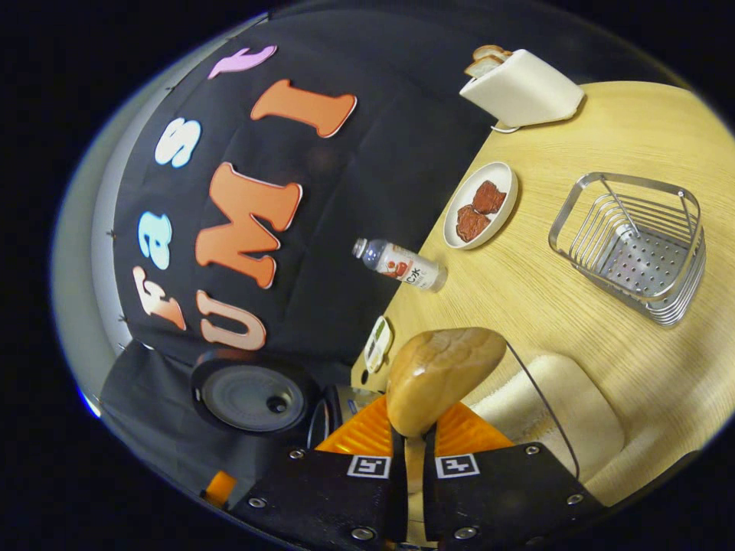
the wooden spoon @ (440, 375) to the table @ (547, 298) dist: 23.6 cm
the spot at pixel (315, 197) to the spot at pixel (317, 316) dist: 44.8 cm
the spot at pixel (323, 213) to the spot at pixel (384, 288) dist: 32.9 cm
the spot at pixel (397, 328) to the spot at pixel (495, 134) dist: 67.3 cm
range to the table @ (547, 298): 22.5 cm
